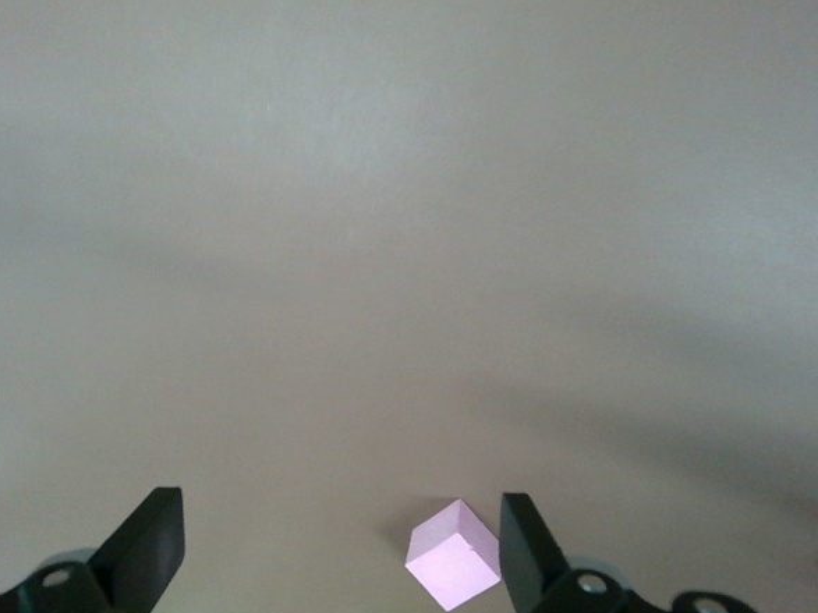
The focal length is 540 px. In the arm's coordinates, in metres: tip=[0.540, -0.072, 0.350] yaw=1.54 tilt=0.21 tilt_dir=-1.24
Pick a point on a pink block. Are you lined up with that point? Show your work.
Pink block: pixel (453, 551)
Spot straight below the gripper: (440, 321)
Error right in the picture ≈ 0.016 m
Error up in the picture ≈ -0.200 m
Picture right, in the arm's axes = (cos(yaw), sin(yaw)) = (cos(1.54), sin(1.54)) = (0.031, 1.000)
Picture up, in the arm's axes = (-sin(yaw), cos(yaw)) = (-1.000, 0.031)
Move = error right · picture right + error up · picture up = 0.016 · (0.031, 1.000) + (-0.200) · (-1.000, 0.031) = (0.200, 0.010) m
Target = tip + move = (0.540, -0.072) + (0.200, 0.010) = (0.740, -0.062) m
Distance to move = √(0.200² + 0.010²) = 0.200 m
Lined up (within 0.02 m)? 0.200 ≥ 0.02, so no
